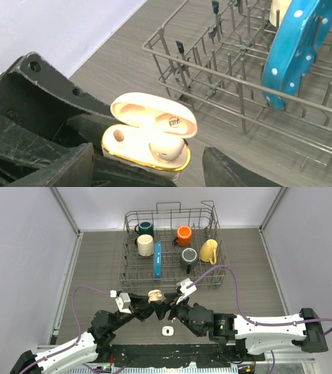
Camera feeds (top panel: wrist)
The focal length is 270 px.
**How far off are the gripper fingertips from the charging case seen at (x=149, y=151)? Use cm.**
Around 0.3 centimeters, I'd say.

